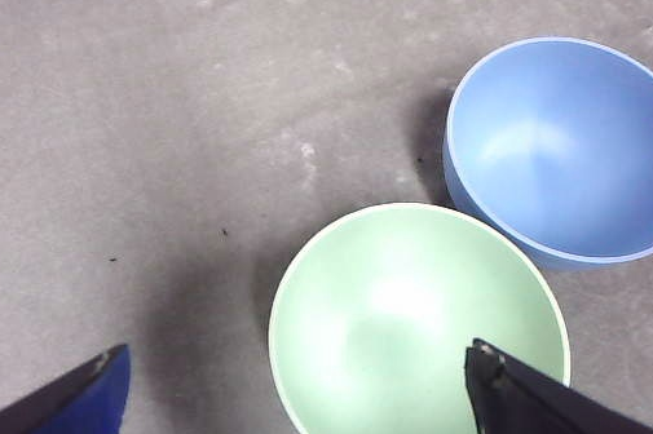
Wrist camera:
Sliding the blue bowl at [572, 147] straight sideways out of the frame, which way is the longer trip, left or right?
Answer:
left
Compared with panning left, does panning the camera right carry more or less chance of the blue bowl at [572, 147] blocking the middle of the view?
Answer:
more
